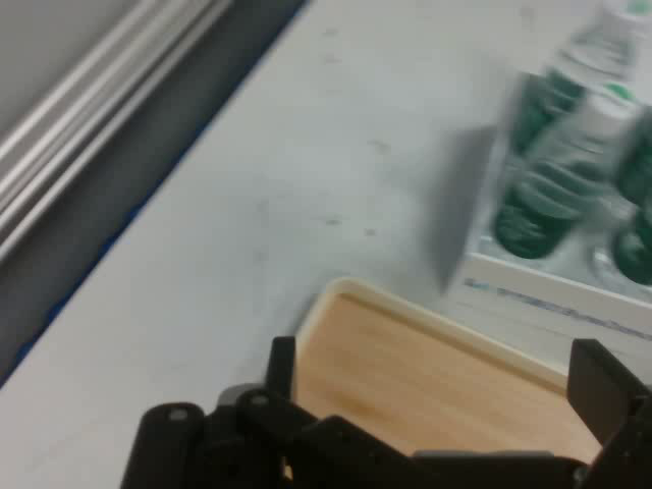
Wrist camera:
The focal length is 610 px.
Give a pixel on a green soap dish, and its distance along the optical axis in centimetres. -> I can't answer that: there isn't a green soap dish in the photo.
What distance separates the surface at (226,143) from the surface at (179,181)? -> 6.0 centimeters
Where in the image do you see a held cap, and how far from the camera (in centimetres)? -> I can't tell, because I don't see any held cap.
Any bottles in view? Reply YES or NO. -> YES
